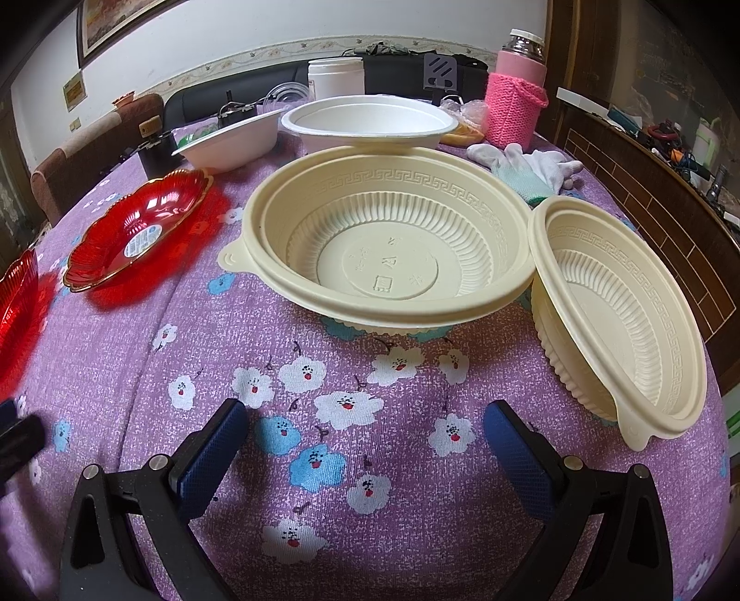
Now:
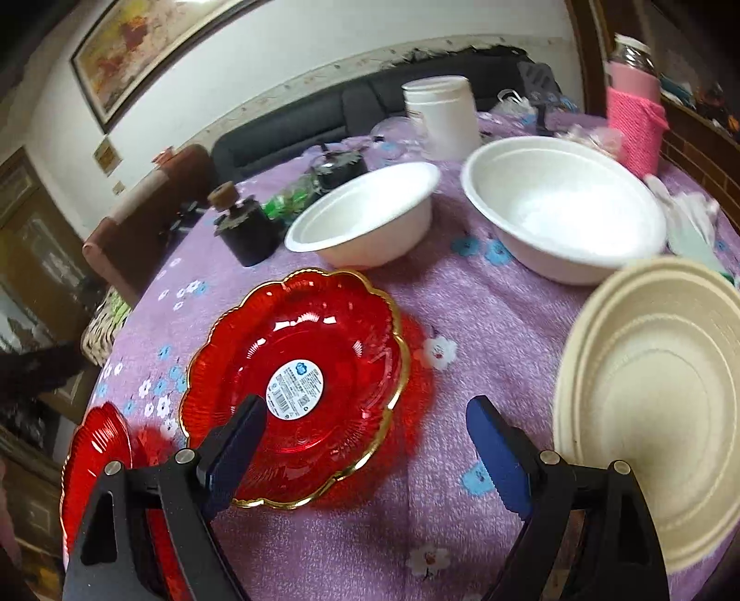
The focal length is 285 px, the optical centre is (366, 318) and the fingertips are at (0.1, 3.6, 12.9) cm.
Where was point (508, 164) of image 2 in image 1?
[341, 109]
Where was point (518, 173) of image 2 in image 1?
[345, 114]
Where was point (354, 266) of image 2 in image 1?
[207, 167]
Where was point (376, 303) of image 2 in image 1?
[205, 181]
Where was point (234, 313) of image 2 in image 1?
[126, 198]
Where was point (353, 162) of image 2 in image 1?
[244, 110]
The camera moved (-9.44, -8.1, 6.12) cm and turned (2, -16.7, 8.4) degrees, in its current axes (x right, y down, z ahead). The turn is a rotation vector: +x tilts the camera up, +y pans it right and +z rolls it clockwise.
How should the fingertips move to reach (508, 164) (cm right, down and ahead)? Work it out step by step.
Same point in image 1: (341, 109)
Lens distortion: too large to triangulate
Estimated depth ≈ 17.2 cm
Right of the camera ≈ 10.7 cm
Down from the camera ≈ -11.7 cm
Offset = (right, down, depth) - fingertips = (10.7, -11.7, 17.2) - (0.1, 3.6, 12.9) = (10.6, -15.3, 4.3) cm
Would closing now pinch that exact spot? no
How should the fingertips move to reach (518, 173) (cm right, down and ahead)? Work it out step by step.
Same point in image 1: (345, 114)
Lens distortion: too large to triangulate
Estimated depth ≈ 17.5 cm
Right of the camera ≈ 11.7 cm
Down from the camera ≈ -11.2 cm
Offset = (right, down, depth) - fingertips = (11.7, -11.2, 17.5) - (0.1, 3.6, 12.9) = (11.6, -14.8, 4.6) cm
Would closing now pinch that exact spot? no
